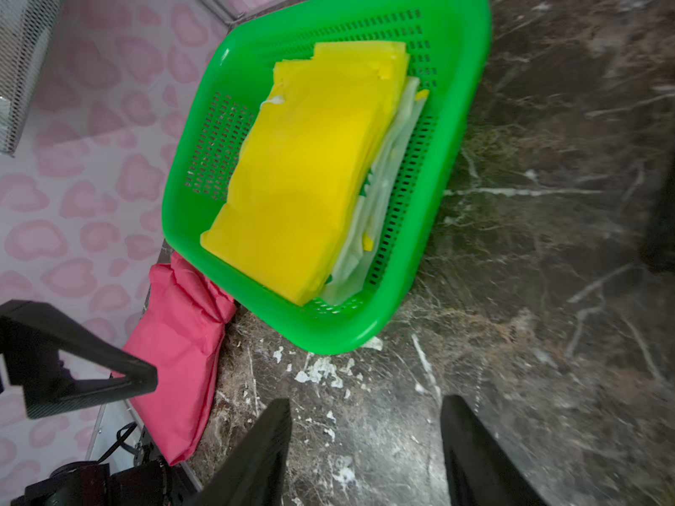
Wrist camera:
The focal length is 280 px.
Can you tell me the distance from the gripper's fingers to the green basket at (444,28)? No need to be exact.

approx. 25 centimeters

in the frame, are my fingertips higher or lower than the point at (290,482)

higher

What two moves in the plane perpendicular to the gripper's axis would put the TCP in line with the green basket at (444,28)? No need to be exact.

right by 6 centimeters, then up by 13 centimeters

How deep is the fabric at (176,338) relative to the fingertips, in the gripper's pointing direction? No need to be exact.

approx. 26 centimeters

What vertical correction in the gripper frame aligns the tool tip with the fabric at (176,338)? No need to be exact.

down by 20 centimeters

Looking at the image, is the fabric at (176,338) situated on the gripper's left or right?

left

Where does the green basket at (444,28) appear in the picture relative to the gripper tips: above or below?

above

